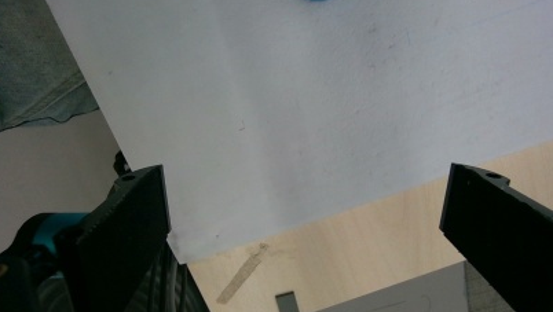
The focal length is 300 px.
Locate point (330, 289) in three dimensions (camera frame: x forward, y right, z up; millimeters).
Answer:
(319, 58, -143)

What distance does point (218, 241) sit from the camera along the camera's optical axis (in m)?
0.276

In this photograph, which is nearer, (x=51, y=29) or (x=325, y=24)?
(x=325, y=24)

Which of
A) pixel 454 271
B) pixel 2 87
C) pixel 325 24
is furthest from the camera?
pixel 454 271

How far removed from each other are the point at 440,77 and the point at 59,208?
41.73 inches

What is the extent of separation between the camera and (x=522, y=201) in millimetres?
71

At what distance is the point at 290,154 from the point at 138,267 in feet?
0.622

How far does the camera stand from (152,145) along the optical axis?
246 millimetres

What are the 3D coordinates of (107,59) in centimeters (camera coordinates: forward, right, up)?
(22.5, -12.9, 7.4)

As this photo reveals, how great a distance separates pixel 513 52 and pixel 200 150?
0.280m

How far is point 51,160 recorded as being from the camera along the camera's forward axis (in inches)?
33.61

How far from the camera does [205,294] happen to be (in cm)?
30.6

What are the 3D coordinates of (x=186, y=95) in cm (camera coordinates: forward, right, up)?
(23.8, -7.2, 4.8)

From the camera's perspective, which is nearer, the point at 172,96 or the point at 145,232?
the point at 145,232

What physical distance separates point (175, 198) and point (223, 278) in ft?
0.339

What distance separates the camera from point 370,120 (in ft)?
0.852

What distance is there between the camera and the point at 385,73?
0.821ft

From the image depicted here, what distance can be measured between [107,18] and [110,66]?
34 millimetres

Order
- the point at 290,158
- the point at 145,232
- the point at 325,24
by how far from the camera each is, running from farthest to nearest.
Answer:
the point at 290,158
the point at 325,24
the point at 145,232

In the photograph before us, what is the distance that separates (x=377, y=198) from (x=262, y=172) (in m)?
0.112

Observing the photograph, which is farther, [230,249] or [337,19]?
[230,249]

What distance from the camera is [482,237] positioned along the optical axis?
0.084 meters

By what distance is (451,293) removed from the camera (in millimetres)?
1138
